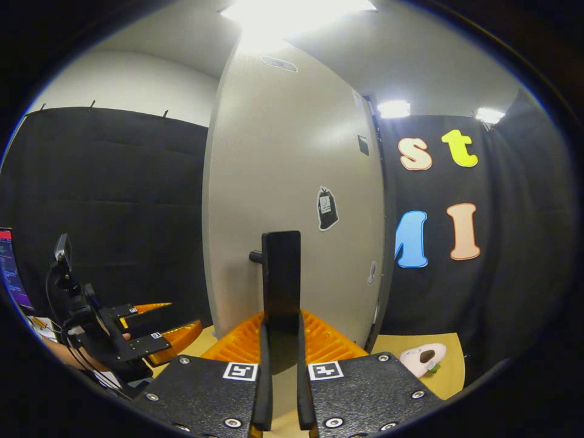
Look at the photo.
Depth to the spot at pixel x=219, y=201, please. 12.0 centimetres
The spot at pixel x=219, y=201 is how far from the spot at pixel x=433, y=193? 100.1 centimetres
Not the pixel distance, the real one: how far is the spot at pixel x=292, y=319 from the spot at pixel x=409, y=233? 86.6 centimetres
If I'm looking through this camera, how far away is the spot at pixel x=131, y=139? 69.5 centimetres
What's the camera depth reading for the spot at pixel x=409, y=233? 79.4 centimetres
